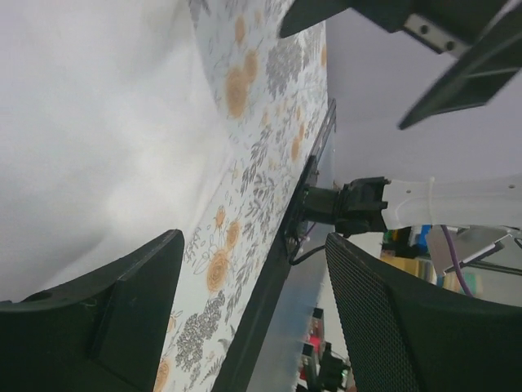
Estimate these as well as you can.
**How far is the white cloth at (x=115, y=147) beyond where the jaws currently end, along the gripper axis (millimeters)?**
54 millimeters

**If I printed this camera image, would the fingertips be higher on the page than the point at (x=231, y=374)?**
Yes

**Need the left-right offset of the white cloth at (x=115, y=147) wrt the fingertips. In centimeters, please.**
Left: 7.7 centimeters

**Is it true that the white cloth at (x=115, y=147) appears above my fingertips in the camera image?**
Yes

